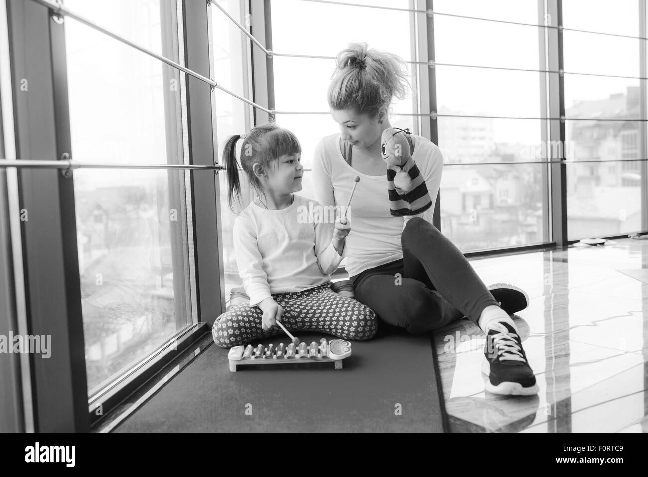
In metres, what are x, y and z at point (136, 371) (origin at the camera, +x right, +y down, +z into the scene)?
(-0.46, 0.33, 1.32)

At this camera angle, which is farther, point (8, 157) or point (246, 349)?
point (246, 349)

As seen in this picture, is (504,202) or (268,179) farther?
(504,202)

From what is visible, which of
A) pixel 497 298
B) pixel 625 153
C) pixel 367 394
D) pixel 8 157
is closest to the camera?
pixel 8 157

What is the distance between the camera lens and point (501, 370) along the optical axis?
1.18m

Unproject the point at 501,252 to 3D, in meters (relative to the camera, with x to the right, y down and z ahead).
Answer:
(1.11, 0.09, 3.34)

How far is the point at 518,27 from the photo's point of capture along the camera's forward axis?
341 centimetres

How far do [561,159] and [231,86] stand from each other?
7.84 ft

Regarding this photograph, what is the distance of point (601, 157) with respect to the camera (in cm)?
382

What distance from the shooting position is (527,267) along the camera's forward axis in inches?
110

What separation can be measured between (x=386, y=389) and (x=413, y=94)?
2179 mm

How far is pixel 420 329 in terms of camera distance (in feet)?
5.28

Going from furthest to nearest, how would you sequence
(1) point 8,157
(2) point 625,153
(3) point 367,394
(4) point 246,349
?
(2) point 625,153
(4) point 246,349
(3) point 367,394
(1) point 8,157

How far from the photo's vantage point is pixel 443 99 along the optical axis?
10.5 feet

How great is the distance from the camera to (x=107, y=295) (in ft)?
4.04

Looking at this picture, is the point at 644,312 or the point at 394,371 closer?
the point at 394,371

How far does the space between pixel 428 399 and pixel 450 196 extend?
2220 millimetres

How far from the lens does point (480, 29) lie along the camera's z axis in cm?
330

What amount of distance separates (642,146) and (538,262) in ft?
5.83

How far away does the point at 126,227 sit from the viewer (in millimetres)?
1325

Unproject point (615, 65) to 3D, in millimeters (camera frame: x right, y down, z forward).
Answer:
(2100, -1246, 3842)

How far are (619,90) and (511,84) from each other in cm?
106

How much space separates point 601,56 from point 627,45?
30 cm
